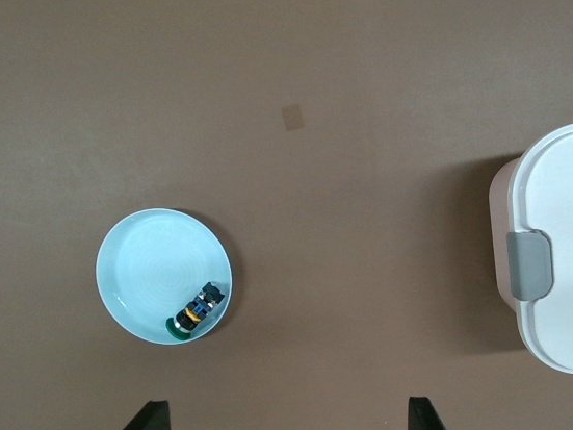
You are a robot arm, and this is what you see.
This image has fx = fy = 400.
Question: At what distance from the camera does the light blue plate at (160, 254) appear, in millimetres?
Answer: Roughly 542 millimetres.

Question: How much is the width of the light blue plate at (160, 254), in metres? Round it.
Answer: It's about 0.18 metres across.

